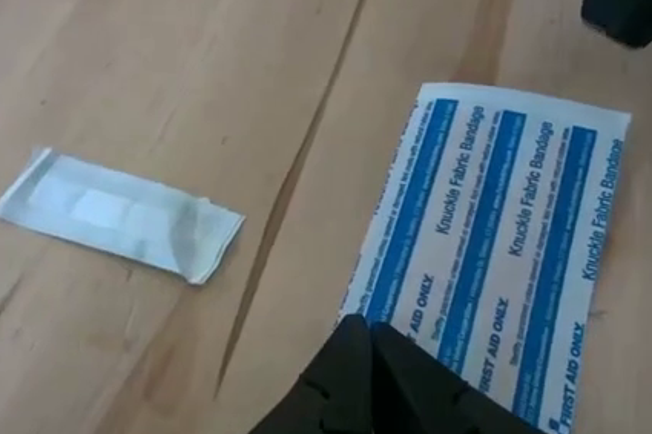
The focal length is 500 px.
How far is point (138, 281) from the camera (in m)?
0.12
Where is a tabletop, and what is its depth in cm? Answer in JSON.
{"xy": [140, 358], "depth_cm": 11.1}
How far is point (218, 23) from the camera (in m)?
0.15
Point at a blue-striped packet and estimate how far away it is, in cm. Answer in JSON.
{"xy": [497, 252], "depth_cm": 11.9}
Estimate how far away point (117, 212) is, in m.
0.12
